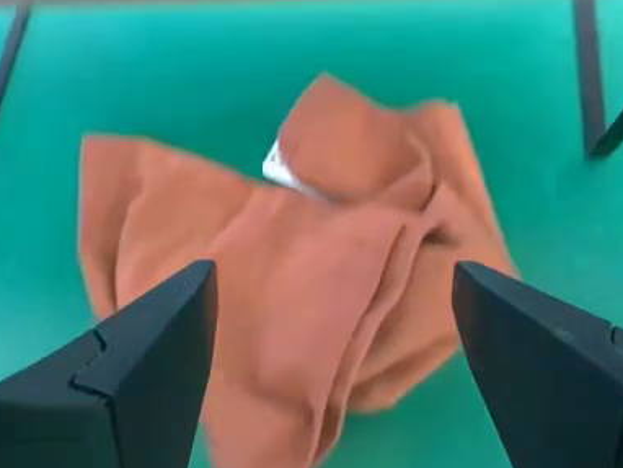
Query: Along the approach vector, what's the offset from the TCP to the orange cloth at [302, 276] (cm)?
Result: 14cm
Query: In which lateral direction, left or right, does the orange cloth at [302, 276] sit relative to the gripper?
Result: left
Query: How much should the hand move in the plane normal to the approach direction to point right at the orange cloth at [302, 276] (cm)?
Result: 1cm to the left, then 8cm down
